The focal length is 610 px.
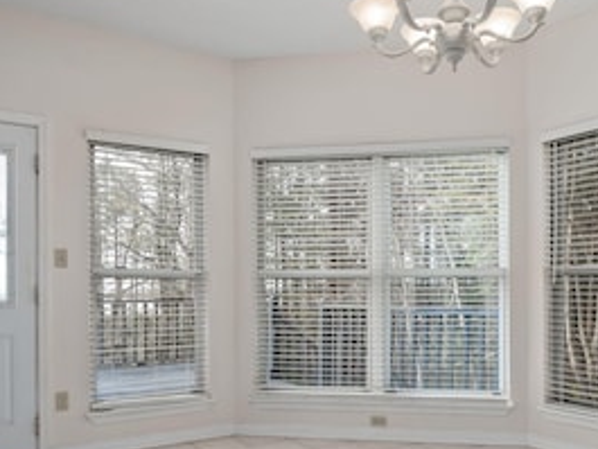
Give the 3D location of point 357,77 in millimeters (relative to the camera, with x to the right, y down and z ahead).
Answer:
(443, -1010, 4500)

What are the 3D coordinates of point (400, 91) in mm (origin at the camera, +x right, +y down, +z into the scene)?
(734, -904, 4394)

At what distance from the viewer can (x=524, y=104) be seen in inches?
163

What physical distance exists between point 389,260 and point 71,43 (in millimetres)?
2500

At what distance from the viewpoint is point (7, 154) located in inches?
158

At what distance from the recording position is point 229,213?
4.63m

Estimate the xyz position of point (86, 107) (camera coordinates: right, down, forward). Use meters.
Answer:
(-1.34, -0.72, 4.26)

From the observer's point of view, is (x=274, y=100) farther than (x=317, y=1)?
Yes

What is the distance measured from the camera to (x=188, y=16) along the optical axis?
4104mm

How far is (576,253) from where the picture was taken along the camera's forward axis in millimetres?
3758

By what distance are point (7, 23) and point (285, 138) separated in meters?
1.83

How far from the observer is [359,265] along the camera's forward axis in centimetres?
436

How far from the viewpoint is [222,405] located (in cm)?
445

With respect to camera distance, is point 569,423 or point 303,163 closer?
point 569,423

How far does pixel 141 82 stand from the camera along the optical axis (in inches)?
175

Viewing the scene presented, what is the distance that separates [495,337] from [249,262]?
72.9 inches

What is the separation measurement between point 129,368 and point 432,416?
2.11 metres

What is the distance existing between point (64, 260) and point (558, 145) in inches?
129

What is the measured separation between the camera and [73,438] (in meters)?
3.94

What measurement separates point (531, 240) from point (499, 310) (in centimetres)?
52

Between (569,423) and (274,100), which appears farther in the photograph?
(274,100)
